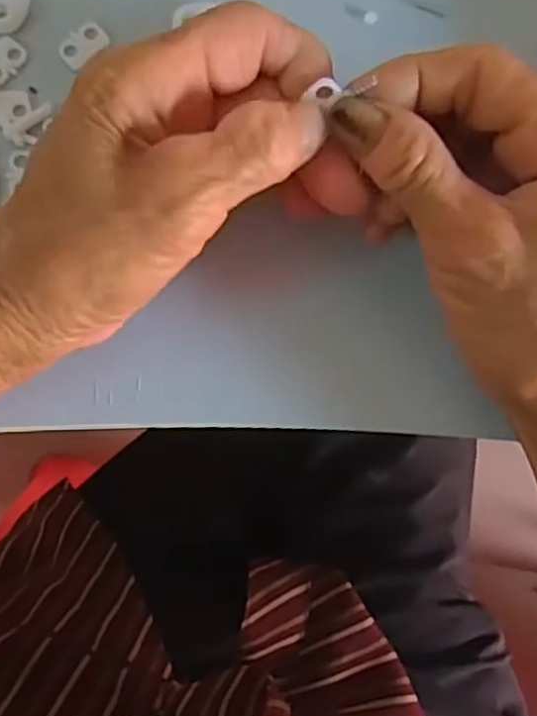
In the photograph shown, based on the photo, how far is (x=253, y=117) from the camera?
0.643 ft

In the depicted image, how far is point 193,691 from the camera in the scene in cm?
31.9

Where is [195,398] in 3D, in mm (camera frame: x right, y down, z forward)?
(-27, 15, 268)

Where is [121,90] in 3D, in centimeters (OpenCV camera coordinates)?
(-4.0, -7.2, 19.4)

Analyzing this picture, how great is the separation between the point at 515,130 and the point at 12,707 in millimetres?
307

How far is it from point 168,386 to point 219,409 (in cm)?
2.2

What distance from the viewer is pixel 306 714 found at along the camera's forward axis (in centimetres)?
35.0

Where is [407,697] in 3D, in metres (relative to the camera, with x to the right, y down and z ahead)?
(0.066, 0.163, 0.357)

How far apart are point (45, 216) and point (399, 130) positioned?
10.1 centimetres

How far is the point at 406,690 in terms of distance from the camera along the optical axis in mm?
357

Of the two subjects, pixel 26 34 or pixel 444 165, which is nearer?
pixel 444 165

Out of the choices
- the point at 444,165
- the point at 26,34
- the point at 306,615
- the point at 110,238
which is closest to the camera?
the point at 110,238

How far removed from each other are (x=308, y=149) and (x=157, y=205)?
5.3 cm

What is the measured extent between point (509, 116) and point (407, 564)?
0.248m

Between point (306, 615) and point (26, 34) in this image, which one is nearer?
point (26, 34)

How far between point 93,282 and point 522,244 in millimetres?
118

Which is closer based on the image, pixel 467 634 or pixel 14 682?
pixel 14 682

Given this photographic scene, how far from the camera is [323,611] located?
0.367 m

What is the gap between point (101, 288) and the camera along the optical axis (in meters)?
0.192

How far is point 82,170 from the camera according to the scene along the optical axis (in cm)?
18.8

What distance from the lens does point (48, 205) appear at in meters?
0.189

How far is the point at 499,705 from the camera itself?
0.391 meters

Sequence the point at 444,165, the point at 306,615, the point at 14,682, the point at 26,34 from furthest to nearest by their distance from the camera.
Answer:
the point at 306,615, the point at 14,682, the point at 26,34, the point at 444,165
